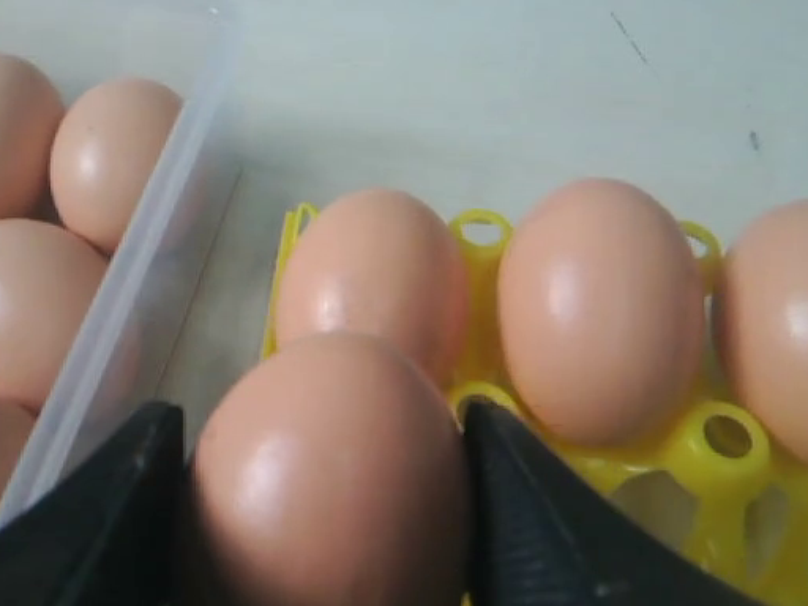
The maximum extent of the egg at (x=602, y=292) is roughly 53mm.
